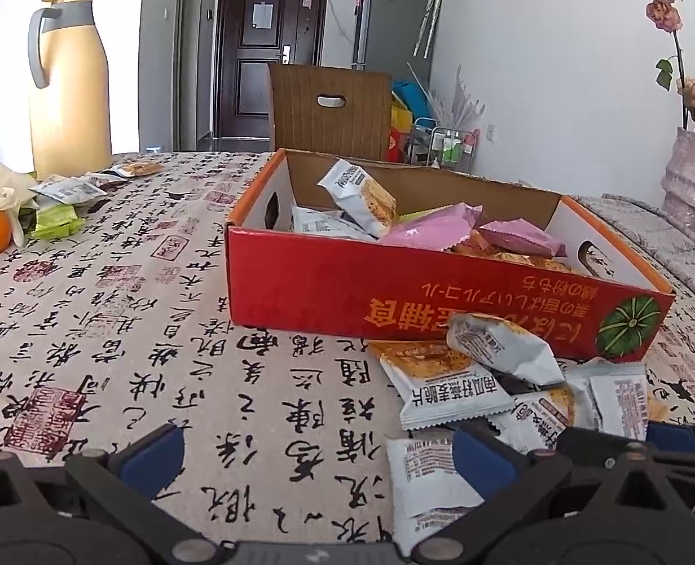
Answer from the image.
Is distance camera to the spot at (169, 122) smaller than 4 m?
yes
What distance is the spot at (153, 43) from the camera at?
2.36 m
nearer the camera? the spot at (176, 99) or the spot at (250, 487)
the spot at (250, 487)
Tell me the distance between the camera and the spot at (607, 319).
0.26 m
